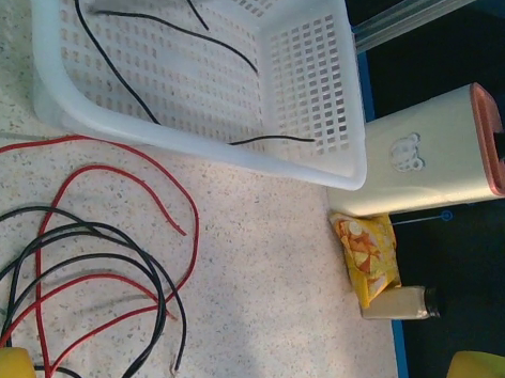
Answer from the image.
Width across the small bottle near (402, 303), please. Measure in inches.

1.6 inches.

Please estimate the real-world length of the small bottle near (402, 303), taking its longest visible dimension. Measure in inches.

3.3 inches.

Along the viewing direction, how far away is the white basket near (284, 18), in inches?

19.6 inches.

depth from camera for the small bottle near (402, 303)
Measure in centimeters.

55.4 centimeters.

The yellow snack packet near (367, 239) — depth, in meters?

0.569 meters.

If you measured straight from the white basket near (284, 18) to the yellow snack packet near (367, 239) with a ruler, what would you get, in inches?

12.0 inches.

